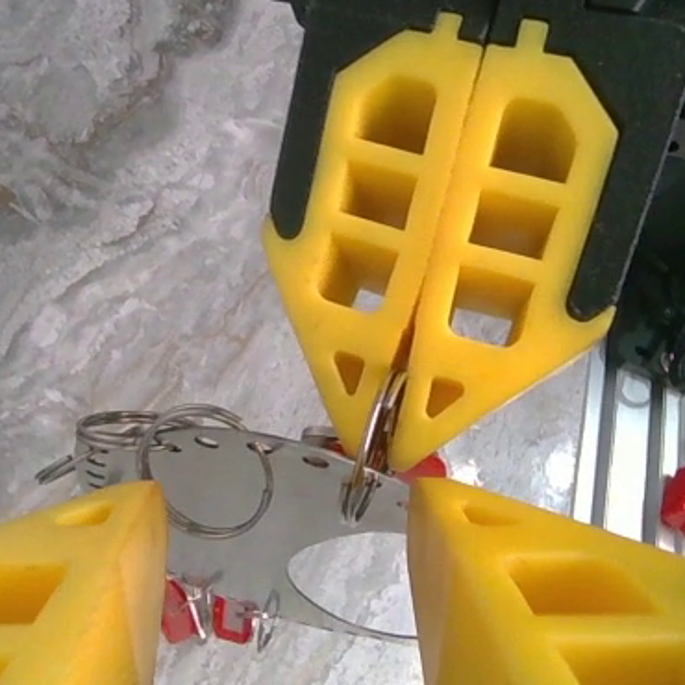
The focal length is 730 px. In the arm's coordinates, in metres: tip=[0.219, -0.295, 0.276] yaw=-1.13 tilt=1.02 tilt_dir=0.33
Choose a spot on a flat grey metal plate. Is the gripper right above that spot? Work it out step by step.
Flat grey metal plate: at (304, 515)
Where the gripper would land: (177, 651)
Error right in the image ~ 0.010 m
Error up in the image ~ 0.009 m
Image right, in the arm's axes = (cos(yaw), sin(yaw)) = (cos(-1.13), sin(-1.13)) = (0.427, -0.904)
Image up, in the arm's axes = (-sin(yaw), cos(yaw)) = (0.904, 0.427)
Move = error right * image right + error up * image up = 0.010 * (0.427, -0.904) + 0.009 * (0.904, 0.427) = (0.012, -0.005) m
Goal = tip + move = (0.219, -0.295) + (0.012, -0.005) = (0.231, -0.300) m
Length of the move = sqrt(0.012**2 + (-0.005)**2) = 0.013 m
Lined up (within 0.02 m)? 0.013 < 0.02, so yes
